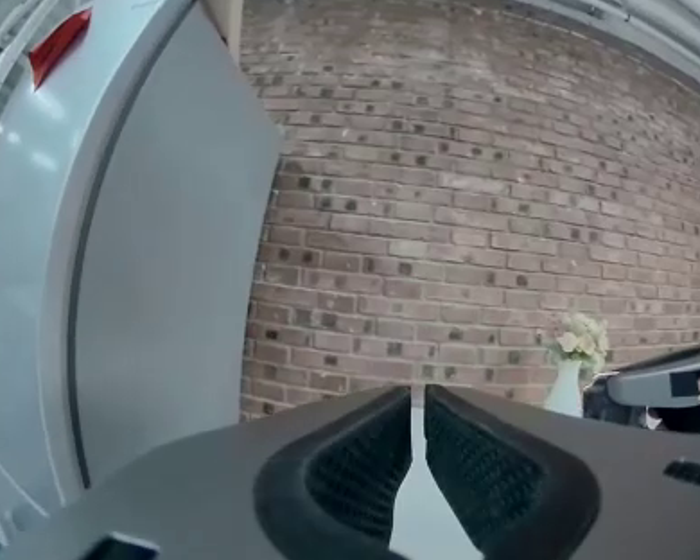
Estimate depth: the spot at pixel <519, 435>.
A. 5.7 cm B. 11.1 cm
A
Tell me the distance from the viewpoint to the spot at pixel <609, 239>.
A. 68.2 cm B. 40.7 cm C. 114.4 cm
A
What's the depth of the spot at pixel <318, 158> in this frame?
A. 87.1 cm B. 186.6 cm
A
